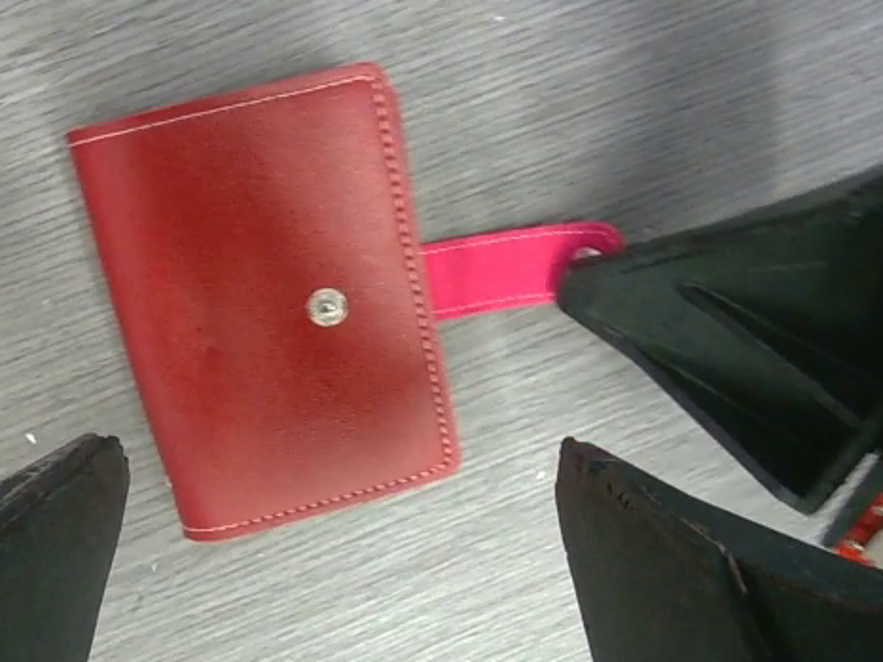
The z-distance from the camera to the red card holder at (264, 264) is 17.2 cm.
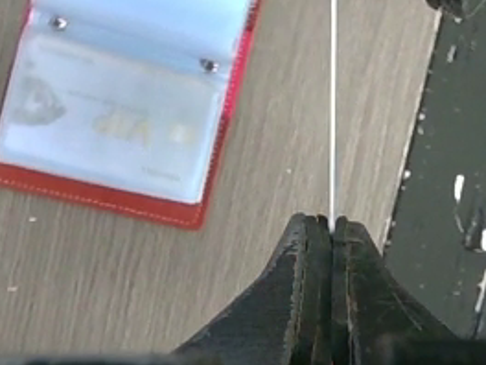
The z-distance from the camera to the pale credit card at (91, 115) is 33.8 cm.
